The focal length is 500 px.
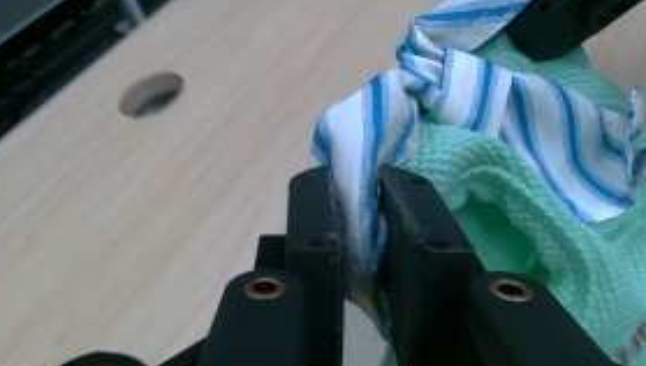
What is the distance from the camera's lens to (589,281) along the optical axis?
118mm

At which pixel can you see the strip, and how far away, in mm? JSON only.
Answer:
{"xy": [468, 93], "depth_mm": 118}

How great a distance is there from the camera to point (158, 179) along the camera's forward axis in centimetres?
30.2

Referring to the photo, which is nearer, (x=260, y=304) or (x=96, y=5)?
(x=260, y=304)

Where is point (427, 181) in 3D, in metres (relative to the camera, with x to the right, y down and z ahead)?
(0.020, 0.000, 0.096)

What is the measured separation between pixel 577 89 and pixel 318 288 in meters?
0.118

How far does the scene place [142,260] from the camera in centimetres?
26.4

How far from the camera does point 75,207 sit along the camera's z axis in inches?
11.87

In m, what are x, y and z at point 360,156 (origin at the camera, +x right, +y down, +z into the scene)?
(0.007, -0.005, 0.101)

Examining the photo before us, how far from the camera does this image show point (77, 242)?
28.2cm

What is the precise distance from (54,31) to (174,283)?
1.975 metres

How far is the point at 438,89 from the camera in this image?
4.62 inches

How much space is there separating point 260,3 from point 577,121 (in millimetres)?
337

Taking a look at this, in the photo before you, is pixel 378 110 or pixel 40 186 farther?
pixel 40 186

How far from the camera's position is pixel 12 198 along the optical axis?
12.56 inches

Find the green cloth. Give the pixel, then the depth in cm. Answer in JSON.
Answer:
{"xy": [538, 214], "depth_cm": 11.7}

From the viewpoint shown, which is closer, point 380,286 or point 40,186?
point 380,286

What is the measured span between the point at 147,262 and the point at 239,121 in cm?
10.8

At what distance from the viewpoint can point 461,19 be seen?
0.137m
